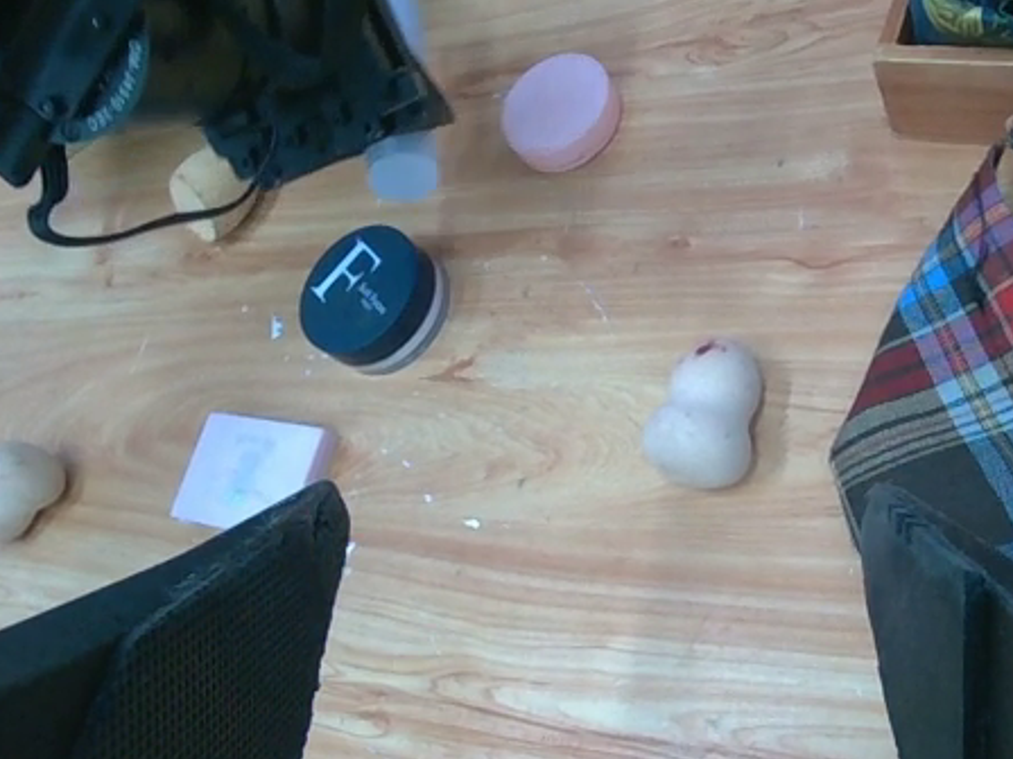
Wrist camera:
What's the grasp width for the pink round disc? -> It's about 0.053 meters across.
What's the range from the camera to the pink round disc? -> It's roughly 0.434 meters from the lens.
